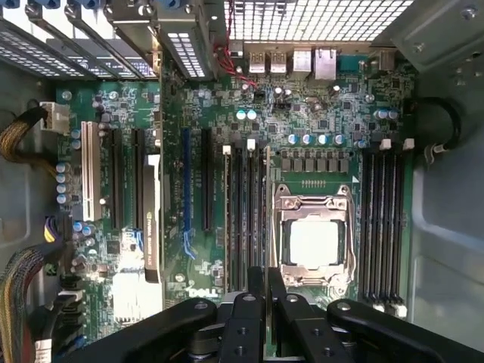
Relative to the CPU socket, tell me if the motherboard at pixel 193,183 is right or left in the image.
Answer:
Left
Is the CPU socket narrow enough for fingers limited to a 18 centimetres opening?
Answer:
Yes
